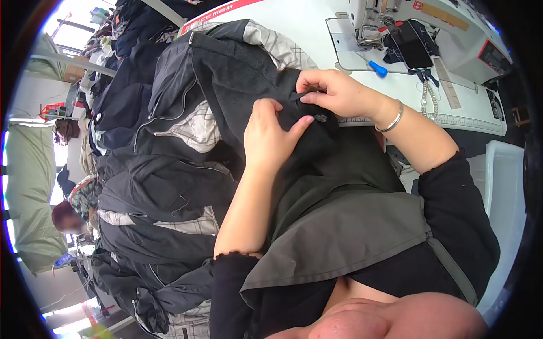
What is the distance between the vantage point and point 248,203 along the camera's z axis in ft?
0.961

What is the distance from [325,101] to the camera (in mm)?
228

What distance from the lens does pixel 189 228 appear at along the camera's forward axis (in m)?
0.410

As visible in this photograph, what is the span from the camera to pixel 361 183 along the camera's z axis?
1.185 ft

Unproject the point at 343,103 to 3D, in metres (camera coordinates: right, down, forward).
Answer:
(0.101, -0.097, 0.210)

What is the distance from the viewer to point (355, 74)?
0.294 meters

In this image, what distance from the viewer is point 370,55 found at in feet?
0.912

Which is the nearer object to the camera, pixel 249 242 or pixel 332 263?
pixel 332 263

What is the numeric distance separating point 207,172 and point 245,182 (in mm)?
240

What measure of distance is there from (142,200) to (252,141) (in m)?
0.326

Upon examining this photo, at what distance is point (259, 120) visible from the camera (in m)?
0.266

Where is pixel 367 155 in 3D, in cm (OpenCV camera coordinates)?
(23.3, -4.5, 37.2)

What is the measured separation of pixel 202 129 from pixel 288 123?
200 millimetres

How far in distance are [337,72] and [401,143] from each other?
5.98 inches

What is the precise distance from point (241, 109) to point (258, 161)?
0.117 m

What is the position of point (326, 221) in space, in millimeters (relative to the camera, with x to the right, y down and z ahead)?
(81, 69, 235)

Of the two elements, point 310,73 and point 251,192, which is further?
point 251,192

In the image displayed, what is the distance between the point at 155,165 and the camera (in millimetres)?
390

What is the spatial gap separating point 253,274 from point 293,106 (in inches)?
10.21

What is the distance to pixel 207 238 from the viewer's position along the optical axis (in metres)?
0.408
